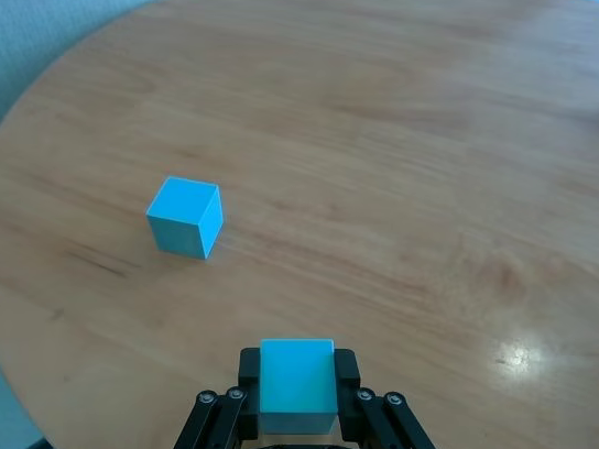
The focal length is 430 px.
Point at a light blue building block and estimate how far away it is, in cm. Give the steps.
Pixel: (185, 219)
Edge pixels: (177, 254), (192, 180)
Span in pixels = sqrt((192 - 177)^2 + (254 - 180)^2) = 76 px
Real span ≈ 4.2 cm
Depth = focal length * real span / span in pixels = 430 * 4.2 / 76 = 23.8 cm
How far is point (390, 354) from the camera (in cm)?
20.7
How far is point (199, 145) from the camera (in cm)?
30.6
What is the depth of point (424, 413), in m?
0.19
